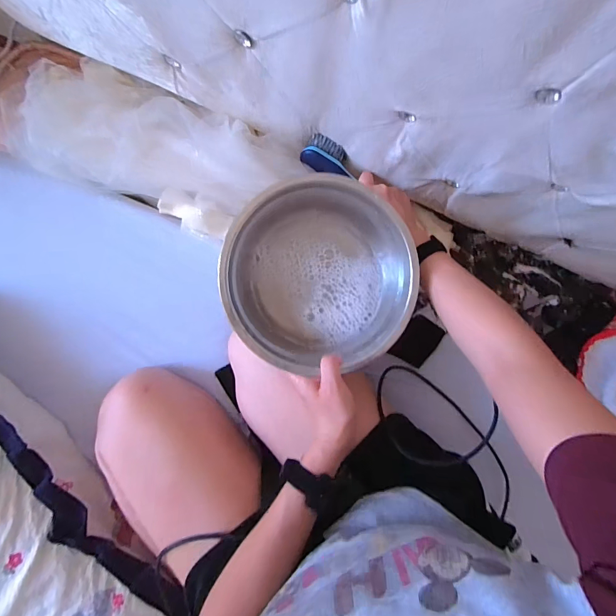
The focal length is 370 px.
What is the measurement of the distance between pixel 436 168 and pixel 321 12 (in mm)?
241

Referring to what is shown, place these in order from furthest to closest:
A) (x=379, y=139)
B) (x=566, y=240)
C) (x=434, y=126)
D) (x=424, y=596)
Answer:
(x=566, y=240) → (x=379, y=139) → (x=434, y=126) → (x=424, y=596)

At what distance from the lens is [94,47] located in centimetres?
47.0

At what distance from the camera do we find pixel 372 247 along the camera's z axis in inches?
18.74

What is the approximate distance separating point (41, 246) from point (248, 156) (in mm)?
317

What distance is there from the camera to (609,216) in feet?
1.468

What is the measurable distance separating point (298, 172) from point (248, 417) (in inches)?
13.71

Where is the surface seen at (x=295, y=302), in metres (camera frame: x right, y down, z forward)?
(-0.015, -0.009, 0.471)

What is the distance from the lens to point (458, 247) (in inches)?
24.30

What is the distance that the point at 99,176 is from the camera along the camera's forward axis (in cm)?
50.5

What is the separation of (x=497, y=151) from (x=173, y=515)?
22.58 inches

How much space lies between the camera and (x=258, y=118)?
0.491 metres

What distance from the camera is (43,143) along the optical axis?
1.584 feet

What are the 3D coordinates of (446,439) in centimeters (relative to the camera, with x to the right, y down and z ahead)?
(20.8, 19.3, 56.1)

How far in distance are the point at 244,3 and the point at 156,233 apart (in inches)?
12.40

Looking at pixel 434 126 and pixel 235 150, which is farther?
pixel 235 150

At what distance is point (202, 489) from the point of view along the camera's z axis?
48.9 cm

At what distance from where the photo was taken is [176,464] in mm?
479

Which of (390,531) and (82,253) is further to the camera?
(82,253)

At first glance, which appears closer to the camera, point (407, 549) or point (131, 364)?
point (407, 549)

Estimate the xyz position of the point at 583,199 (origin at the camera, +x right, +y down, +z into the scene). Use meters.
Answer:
(0.339, -0.135, 0.430)

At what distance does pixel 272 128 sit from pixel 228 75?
8.7cm

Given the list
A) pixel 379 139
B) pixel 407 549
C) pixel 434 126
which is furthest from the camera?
pixel 379 139
